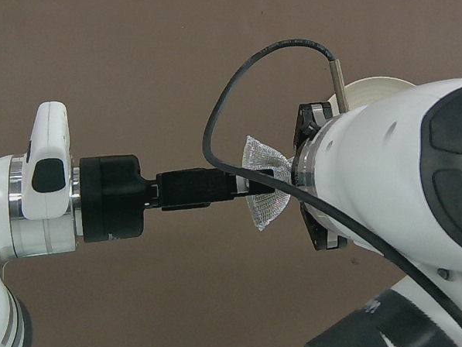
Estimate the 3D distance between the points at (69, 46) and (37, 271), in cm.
36.3
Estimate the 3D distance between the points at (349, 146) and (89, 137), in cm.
67.0
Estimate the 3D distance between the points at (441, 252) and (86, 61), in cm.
77.2
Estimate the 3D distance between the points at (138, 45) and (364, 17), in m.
0.376
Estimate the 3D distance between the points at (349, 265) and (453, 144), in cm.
67.4
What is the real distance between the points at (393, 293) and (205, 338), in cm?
62.1
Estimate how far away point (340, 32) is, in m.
0.878
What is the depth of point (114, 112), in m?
0.861
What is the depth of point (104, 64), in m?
0.877
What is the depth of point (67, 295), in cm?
82.8
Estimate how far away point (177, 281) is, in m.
0.835
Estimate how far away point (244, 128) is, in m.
0.856
